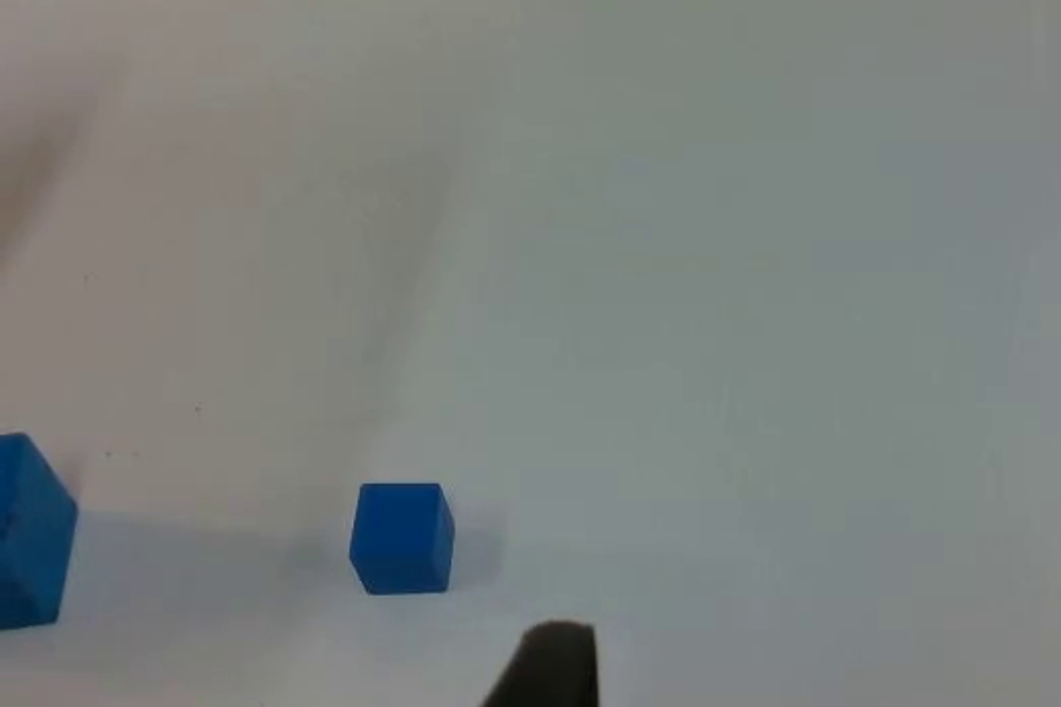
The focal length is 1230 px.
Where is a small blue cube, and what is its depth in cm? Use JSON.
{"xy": [403, 537], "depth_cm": 38.7}
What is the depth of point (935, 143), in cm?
53.1
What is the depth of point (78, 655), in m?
0.391
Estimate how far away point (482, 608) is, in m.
0.397
